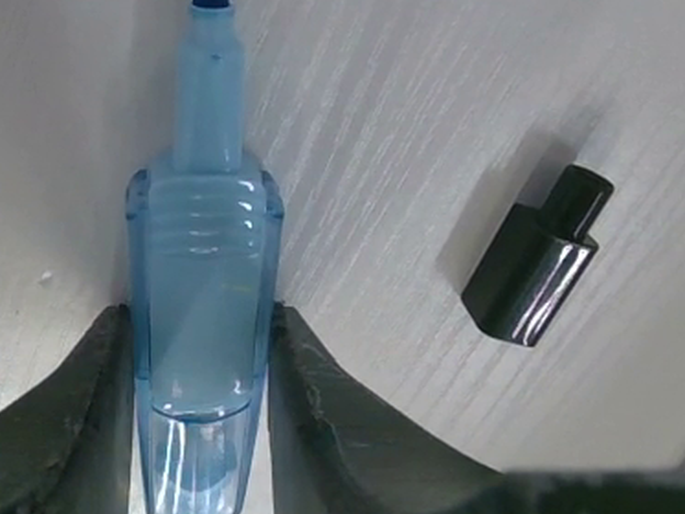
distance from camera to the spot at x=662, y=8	5 inches
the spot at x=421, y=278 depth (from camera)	6 inches
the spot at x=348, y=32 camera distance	5 inches
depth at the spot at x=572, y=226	6 inches
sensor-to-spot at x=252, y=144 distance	5 inches
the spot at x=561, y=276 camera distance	6 inches
